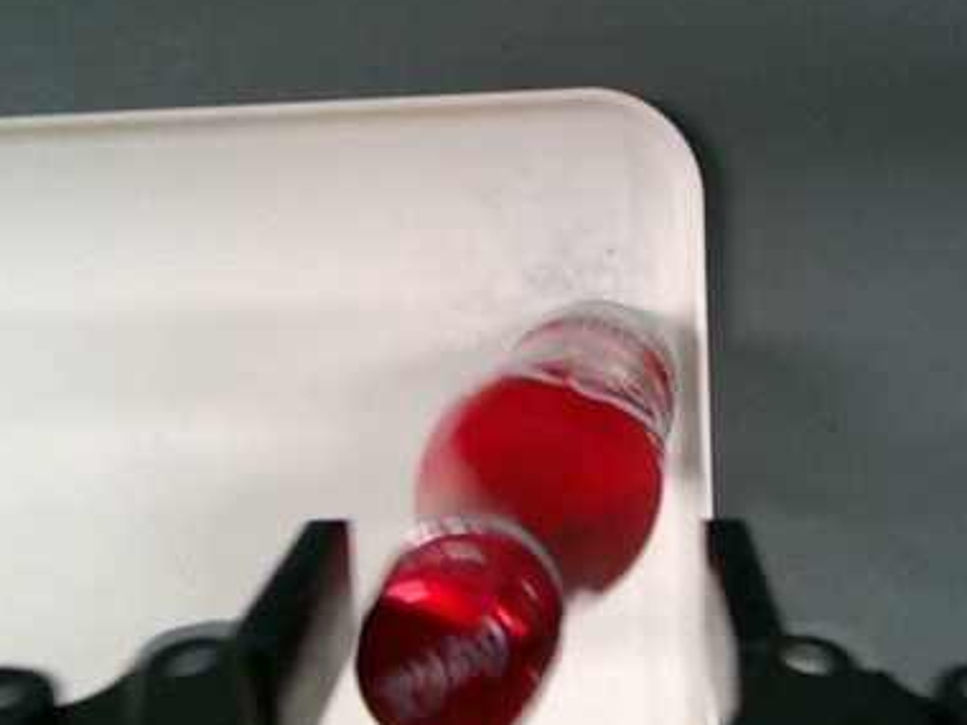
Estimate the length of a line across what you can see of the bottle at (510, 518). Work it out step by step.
Actual span ≈ 4.1 cm
Edge pixels: (424, 455), (606, 590)
Span in the image = √((606 − 424)² + (590 − 455)²) = 227 px
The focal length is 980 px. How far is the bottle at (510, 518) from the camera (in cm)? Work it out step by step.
Depth = focal length × actual span ÷ span in the image = 980 × 4.1 ÷ 227 = 17.7 cm
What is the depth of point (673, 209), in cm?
30.4
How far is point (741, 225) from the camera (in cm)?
30.5
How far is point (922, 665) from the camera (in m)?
0.308
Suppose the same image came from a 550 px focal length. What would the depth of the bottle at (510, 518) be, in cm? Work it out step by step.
Depth = focal length × actual span ÷ span in the image = 550 × 4.1 ÷ 227 = 9.9 cm
